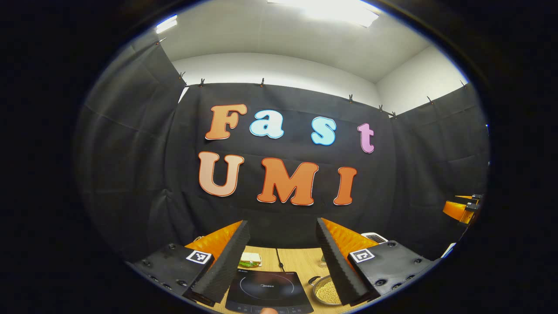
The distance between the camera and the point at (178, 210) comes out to 72.1 centimetres.
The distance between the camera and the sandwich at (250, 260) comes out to 52.6 centimetres.
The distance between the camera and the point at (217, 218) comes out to 78.5 centimetres.
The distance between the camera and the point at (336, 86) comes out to 174.4 centimetres.
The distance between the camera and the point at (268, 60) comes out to 173.8 centimetres.
